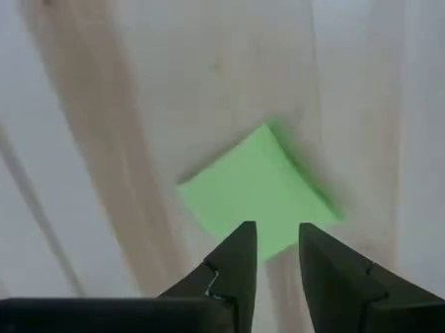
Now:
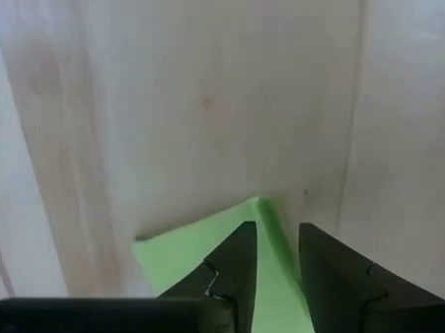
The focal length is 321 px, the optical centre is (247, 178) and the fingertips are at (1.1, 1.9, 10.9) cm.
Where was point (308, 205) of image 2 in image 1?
[301, 121]
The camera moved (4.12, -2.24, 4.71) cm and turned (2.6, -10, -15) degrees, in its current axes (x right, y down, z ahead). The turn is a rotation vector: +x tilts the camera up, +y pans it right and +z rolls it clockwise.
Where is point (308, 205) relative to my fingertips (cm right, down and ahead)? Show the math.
In image 1: (301, 121)
Lens distortion: small
Without the rotation = (301, 121) rotated by (-2.6, 10, 15) degrees = (372, 157)
Disparity in x = 372 - 308 = 64 px
Pixels from centre = 372 - 247 = 125 px
Depth = (focal length * move right - pixels from centre * move ahead) / disparity = (321 * 4.12 - 125 * 4.71) / 64 = (1322.52 - 588.75) / 64 = 733.77 / 64 = 11.5 cm
Right of the camera = (x - centre x) * depth / focal length = (308 - 247) * 11.5 / 321 = 2.2 cm
Down from the camera = (y - centre y) * depth / focal length = (205 - 178) * 11.5 / 321 = 1.0 cm
From the fingertips = (right, down, depth) - fingertips = (2.2, 1.0, 11.5) - (1.1, 1.9, 10.9) = (1.1, -0.9, 0.6) cm
Would the fingertips close on that exact spot? maybe
